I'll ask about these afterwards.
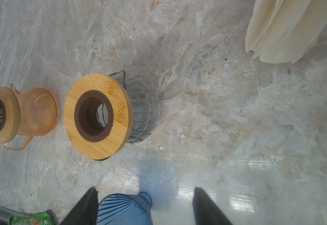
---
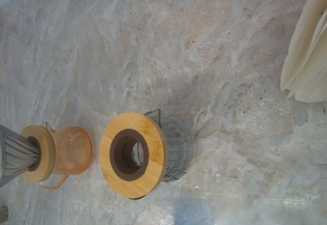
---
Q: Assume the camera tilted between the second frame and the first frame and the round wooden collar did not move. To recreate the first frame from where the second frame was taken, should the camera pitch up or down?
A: down
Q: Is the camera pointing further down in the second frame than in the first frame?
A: no
